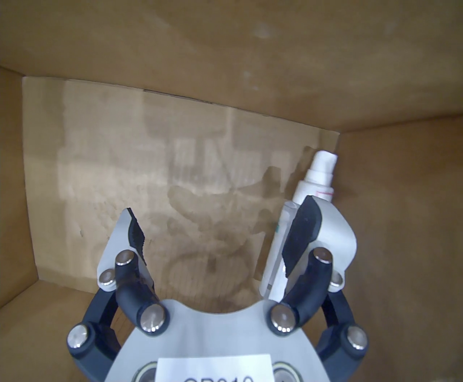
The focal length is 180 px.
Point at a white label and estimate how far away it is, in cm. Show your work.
Position in the image: (254, 368)
Opposite edges: (156, 368), (272, 368)
Apparent span = 272 - 156 = 116 px
Physical span ≈ 3.2 cm
Depth = focal length · physical span / apparent span = 180 · 3.2 / 116 = 5.0 cm
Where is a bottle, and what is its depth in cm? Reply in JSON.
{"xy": [315, 183], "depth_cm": 13.8}
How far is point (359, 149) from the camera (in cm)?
12.5
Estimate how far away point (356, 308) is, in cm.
10.6
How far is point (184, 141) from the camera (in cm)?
14.9
